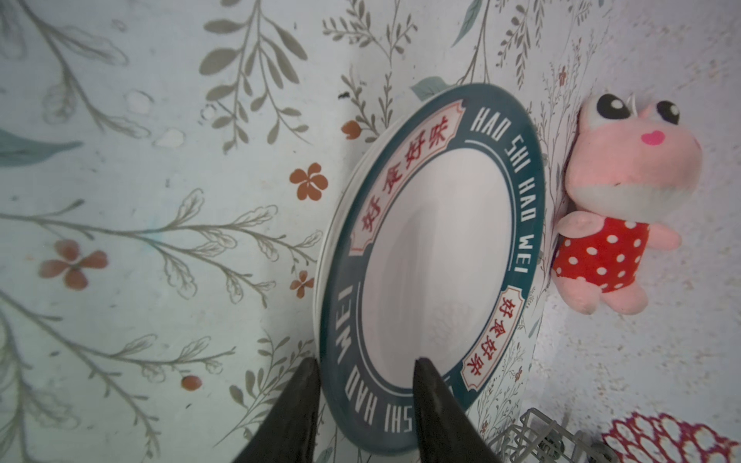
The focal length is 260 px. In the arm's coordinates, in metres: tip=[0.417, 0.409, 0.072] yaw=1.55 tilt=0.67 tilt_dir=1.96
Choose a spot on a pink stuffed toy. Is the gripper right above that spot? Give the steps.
Pink stuffed toy: pixel (618, 201)
Where the gripper would land: (339, 345)
Gap right in the image ≈ 0.285 m
Gap up in the image ≈ 0.038 m
Image right, in the arm's axes = (cos(yaw), sin(yaw)) = (cos(1.55), sin(1.55)) = (0.021, 1.000)
Image up, in the arm's axes = (-sin(yaw), cos(yaw)) = (-1.000, 0.021)
Move = gap right × image right + gap up × image up = 0.285 × (0.021, 1.000) + 0.038 × (-1.000, 0.021) = (-0.032, 0.286) m
Goal = tip + move = (0.417, 0.409) + (-0.032, 0.286) = (0.385, 0.695) m
Distance to move = √((-0.032)² + 0.286²) = 0.288 m
Lined up (within 0.02 m)? 0.288 ≥ 0.02, so no
